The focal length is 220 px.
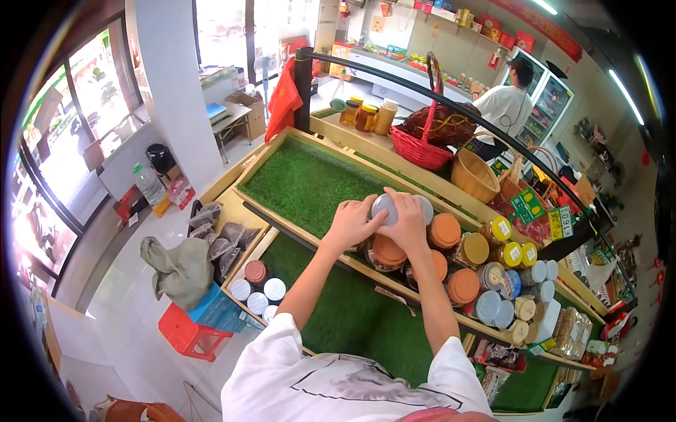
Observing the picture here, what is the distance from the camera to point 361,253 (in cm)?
58.7

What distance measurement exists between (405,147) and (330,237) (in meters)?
0.454

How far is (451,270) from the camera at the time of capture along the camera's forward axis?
545mm

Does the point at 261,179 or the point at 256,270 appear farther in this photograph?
the point at 256,270

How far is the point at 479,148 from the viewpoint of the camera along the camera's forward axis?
4.914ft

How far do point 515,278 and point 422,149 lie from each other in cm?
54.2

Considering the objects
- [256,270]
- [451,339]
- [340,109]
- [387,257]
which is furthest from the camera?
[256,270]

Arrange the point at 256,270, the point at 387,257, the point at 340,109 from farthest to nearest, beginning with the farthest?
the point at 256,270 > the point at 340,109 > the point at 387,257

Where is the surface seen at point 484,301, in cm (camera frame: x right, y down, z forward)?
(38.4, 24.4, 45.8)

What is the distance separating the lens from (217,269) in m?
0.877

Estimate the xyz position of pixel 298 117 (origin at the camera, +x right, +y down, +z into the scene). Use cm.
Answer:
(-16.7, -35.5, 74.8)

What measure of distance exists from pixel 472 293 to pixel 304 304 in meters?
0.429

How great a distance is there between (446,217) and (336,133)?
52.6 cm

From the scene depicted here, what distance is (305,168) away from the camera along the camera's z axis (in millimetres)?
745

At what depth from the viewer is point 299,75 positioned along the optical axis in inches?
23.94

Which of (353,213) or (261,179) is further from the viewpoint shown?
(261,179)

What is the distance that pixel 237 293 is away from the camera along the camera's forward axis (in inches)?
31.06

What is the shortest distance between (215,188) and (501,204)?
150.6 centimetres

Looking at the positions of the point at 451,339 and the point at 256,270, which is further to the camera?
the point at 256,270

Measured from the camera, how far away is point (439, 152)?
67.7 centimetres

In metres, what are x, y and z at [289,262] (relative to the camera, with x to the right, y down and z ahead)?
(-0.251, 0.236, 0.965)

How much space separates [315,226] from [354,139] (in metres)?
0.376

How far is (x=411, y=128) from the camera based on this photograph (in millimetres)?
737
